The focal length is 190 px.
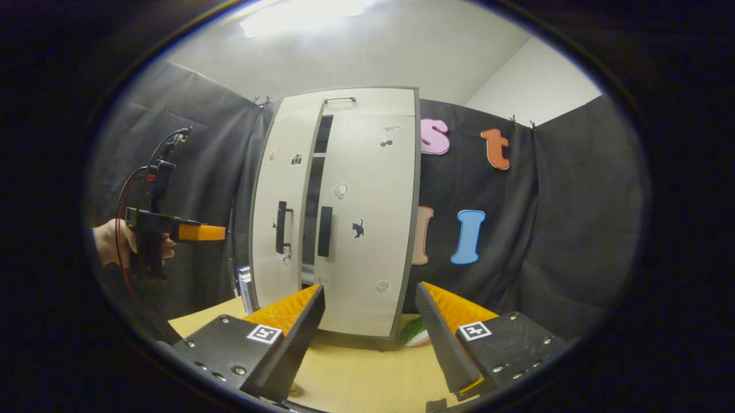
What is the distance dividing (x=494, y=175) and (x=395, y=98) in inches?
27.24

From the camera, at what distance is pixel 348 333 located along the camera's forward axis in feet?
1.67

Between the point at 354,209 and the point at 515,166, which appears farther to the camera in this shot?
the point at 515,166

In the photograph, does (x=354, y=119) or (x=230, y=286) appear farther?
(x=230, y=286)

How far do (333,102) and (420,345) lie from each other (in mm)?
1122

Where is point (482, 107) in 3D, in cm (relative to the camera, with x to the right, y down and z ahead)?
(127.1, -131.7, 145.9)

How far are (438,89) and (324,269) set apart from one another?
2456 millimetres

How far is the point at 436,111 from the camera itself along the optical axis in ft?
2.79

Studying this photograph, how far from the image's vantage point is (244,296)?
1.579 ft

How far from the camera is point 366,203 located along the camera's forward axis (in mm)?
509

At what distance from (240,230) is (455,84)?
263.0 centimetres

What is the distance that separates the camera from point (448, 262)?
0.87 meters

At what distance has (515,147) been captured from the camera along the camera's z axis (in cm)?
77.5

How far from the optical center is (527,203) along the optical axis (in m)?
0.76

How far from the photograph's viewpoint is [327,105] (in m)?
0.54

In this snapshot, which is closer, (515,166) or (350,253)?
(350,253)

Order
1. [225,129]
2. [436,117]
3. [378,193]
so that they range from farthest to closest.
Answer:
1. [436,117]
2. [225,129]
3. [378,193]

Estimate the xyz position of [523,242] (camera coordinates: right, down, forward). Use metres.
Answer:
(0.899, 0.210, 0.775)

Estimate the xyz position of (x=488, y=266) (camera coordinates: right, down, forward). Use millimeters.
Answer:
(676, 355, 837)

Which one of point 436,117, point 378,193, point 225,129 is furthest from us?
point 436,117

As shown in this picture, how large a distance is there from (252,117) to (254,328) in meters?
1.22

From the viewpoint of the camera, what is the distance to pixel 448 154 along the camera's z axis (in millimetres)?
837

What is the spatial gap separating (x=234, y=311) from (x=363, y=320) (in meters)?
0.60
